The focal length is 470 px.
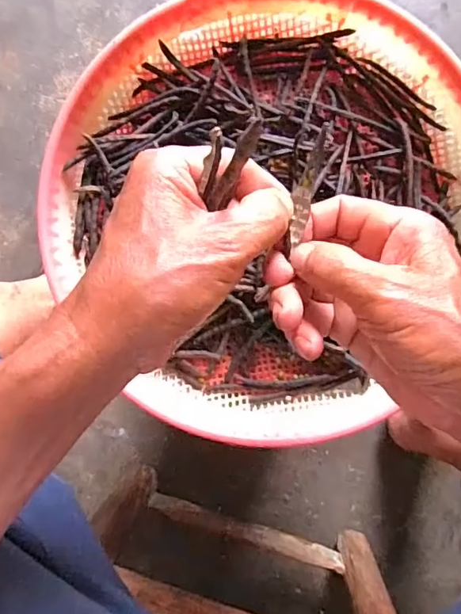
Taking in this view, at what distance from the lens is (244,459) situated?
2.409 feet

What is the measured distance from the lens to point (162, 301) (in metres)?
0.189

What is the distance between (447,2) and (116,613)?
2.571ft

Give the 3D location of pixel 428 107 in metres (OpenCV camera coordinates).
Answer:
(0.160, -0.162, 0.373)

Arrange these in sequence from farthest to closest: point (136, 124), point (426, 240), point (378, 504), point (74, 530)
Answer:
point (378, 504) > point (136, 124) > point (74, 530) > point (426, 240)

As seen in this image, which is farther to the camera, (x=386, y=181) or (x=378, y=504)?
(x=378, y=504)

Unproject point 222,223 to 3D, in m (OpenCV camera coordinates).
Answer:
(-0.003, -0.036, 0.203)

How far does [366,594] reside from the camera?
23.17 inches

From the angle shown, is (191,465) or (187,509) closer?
(187,509)

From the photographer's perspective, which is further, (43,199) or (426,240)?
(43,199)

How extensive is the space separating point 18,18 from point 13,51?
5.2cm

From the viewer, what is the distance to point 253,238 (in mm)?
206

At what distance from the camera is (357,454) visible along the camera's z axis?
70.9 centimetres

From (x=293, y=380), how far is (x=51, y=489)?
7.85 inches

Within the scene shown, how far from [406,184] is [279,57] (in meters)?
0.150

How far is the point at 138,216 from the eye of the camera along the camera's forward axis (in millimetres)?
199

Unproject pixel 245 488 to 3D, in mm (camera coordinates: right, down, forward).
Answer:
(21, 264, 732)

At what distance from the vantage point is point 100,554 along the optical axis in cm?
35.8

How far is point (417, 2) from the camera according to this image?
0.629m

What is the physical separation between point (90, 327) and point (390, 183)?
289mm

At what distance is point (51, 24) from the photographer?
656 millimetres

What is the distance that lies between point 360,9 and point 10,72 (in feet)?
1.807

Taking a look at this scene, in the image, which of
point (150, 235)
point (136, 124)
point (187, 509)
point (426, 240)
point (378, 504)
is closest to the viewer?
point (150, 235)
